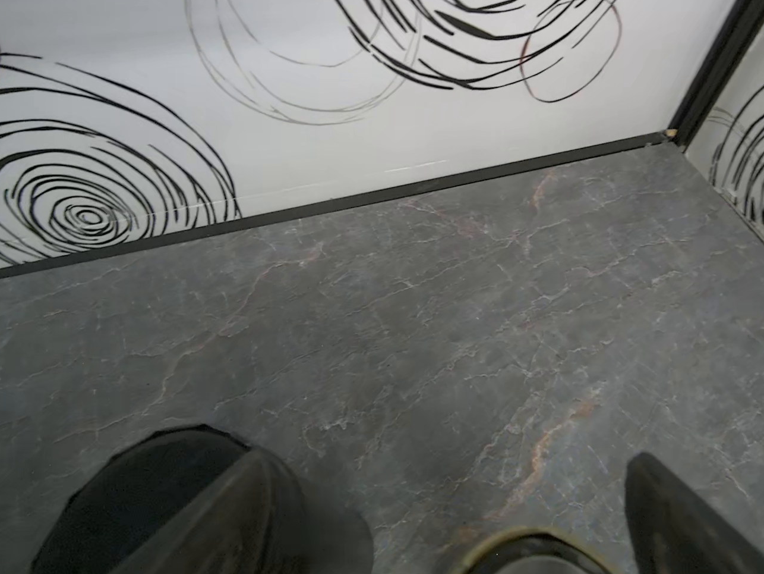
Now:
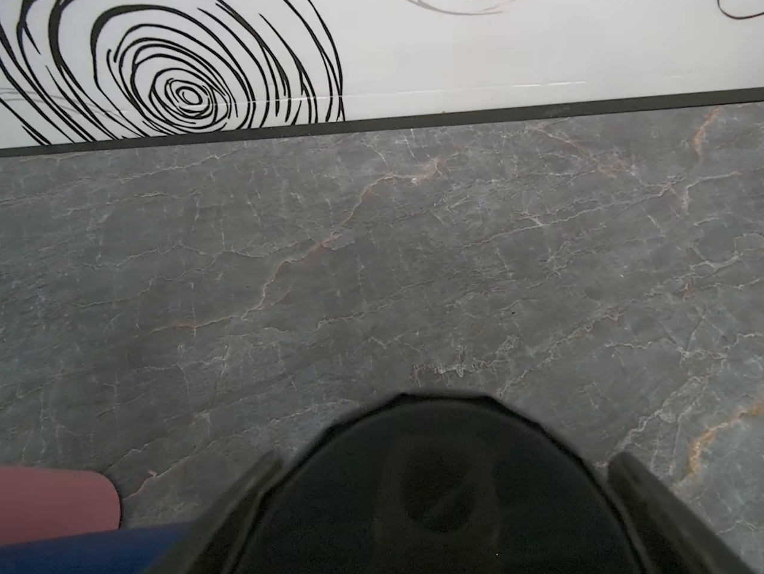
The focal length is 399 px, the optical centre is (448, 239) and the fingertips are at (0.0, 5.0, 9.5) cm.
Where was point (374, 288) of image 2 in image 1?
[266, 365]
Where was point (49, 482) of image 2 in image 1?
out of view
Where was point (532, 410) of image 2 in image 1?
[404, 446]
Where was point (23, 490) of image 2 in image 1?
out of view
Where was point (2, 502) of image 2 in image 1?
out of view
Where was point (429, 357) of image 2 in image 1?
[316, 417]
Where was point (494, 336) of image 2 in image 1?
[372, 388]
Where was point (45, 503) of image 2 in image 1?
out of view
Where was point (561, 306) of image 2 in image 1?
[428, 352]
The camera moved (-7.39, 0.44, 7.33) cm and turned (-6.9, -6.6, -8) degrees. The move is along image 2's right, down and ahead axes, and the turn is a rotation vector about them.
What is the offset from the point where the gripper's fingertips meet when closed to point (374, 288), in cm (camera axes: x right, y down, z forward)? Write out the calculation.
Match in image 1: (266, 365)
Lens distortion: small
With the camera's turn undone = (266, 365) rotated by (6.9, 6.6, 8) degrees = (312, 288)
Shift in x = 312 - 374 = -62 px
Pixels from centre = 312 - 448 = -136 px
Depth = (focal length * move right - pixels from centre * move ahead) / shift = (399 * (-7.39) - (-136) * 7.33) / (-62) = (-2948.61 - (-996.88)) / (-62) = -1951.73 / (-62) = 31.5 cm
Right of the camera ≈ -5.9 cm
Down from the camera ≈ 3.7 cm
Offset = (right, down, depth) - fingertips = (-5.9, 3.7, 31.5) - (0.0, 5.0, 9.5) = (-5.9, -1.3, 22.0) cm
Between the fingers? no
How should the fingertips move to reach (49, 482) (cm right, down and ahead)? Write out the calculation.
Match in image 1: out of view, so can't triangulate
Estimated depth ≈ 20.8 cm
Right of the camera ≈ -20.9 cm
Down from the camera ≈ 11.9 cm
Offset = (right, down, depth) - fingertips = (-20.9, 11.9, 20.8) - (0.0, 5.0, 9.5) = (-20.9, 6.9, 11.3) cm
Between the fingers? no
